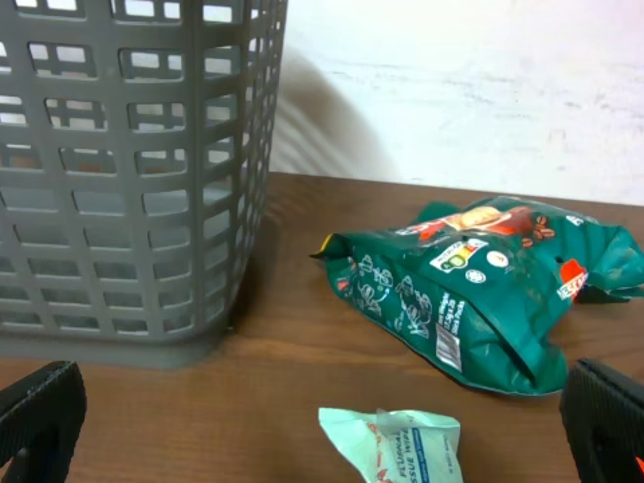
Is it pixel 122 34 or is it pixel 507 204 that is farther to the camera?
pixel 507 204

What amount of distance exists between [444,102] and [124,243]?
1.480 ft

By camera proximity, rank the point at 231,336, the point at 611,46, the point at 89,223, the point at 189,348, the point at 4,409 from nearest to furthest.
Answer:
the point at 4,409 < the point at 89,223 < the point at 189,348 < the point at 231,336 < the point at 611,46

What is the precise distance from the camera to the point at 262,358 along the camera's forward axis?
327 millimetres

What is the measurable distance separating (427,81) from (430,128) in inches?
2.41

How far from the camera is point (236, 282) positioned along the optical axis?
0.317 meters

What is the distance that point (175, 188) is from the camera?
21.7cm

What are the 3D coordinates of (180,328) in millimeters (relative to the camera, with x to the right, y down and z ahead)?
(-92, 56, 283)

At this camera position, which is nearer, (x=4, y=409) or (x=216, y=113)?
(x=4, y=409)

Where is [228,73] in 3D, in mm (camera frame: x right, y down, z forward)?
(-47, -85, 220)

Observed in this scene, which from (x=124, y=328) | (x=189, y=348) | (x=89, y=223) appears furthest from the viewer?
(x=189, y=348)

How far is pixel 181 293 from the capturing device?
0.266 metres

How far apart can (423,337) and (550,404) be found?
0.100 metres

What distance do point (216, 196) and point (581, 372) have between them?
20.9 centimetres

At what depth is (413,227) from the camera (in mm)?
390

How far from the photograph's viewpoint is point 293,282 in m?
0.409

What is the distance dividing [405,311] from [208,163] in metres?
0.185

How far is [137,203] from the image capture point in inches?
8.45

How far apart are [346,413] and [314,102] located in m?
0.423

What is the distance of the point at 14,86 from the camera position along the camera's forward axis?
0.180 m

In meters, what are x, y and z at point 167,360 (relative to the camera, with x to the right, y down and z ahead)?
(-0.109, 0.084, 0.307)

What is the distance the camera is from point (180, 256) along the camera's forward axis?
244mm
